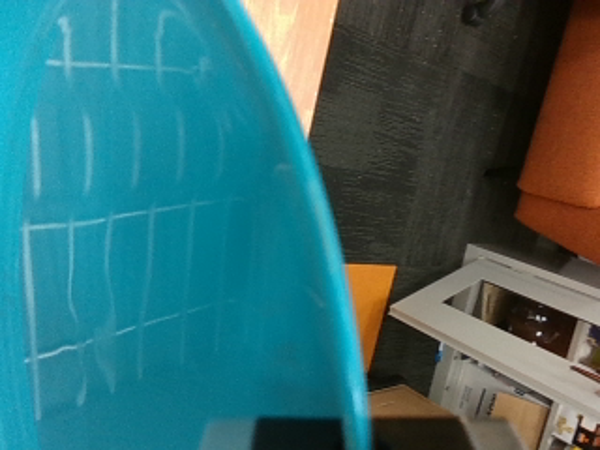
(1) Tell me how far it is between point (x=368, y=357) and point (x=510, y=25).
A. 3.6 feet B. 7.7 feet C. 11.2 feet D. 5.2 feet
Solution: A
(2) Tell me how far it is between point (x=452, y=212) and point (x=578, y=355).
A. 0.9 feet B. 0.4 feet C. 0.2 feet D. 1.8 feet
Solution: D
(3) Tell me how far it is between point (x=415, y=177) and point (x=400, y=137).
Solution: 0.5 feet
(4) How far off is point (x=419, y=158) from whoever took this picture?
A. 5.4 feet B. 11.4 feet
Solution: A
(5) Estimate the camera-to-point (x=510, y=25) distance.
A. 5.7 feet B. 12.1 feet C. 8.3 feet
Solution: A
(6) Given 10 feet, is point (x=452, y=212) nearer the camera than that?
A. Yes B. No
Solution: A
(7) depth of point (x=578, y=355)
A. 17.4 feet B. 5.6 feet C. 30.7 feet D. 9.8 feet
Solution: B
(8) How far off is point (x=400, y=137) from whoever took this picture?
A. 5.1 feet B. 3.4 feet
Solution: A
